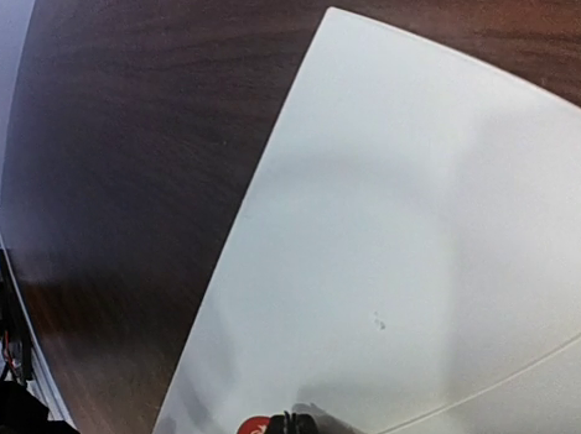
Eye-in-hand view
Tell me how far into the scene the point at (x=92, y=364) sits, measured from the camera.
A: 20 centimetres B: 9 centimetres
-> A
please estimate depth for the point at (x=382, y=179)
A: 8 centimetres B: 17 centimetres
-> A
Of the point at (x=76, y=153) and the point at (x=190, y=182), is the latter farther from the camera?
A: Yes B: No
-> B
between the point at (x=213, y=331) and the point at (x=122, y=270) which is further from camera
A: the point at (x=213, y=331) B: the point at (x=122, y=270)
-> B
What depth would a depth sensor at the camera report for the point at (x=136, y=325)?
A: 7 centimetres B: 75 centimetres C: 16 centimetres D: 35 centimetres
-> C
